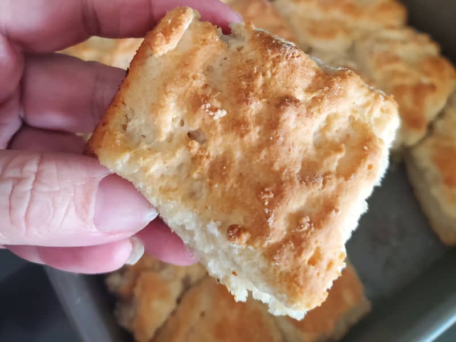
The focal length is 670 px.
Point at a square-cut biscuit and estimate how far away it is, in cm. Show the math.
Position in the image: (248, 154)
Endpoints: (141, 47), (344, 249)
Size in the image = √((344 - 141)² + (249 - 47)²) = 286 px
True size ≈ 6.3 cm
Distance from the camera = focal length · true size / size in the image = 670 · 6.3 / 286 = 14.8 cm
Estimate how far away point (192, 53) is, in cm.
15.0
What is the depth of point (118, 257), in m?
0.196
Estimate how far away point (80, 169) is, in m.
0.154
